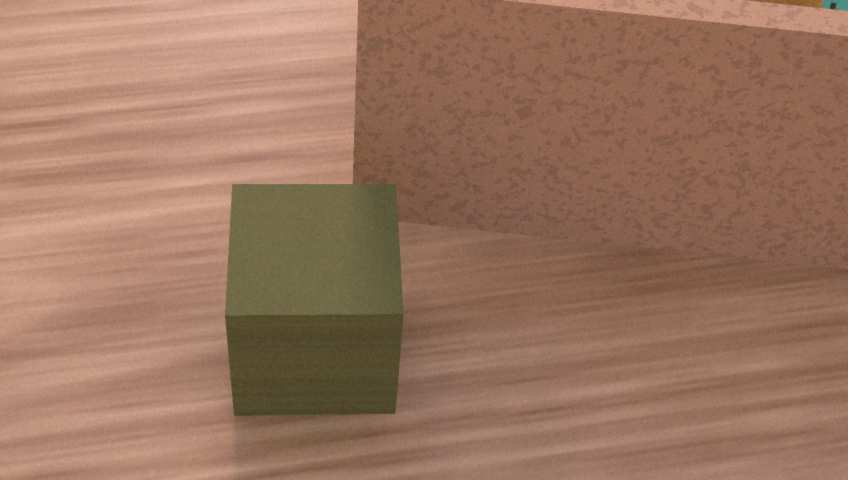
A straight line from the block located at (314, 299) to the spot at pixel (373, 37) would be 6.2cm long.
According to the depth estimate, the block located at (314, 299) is 26.8cm from the camera.
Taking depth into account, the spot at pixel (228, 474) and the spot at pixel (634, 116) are 12.3cm apart.
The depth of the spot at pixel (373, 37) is 28.8cm.
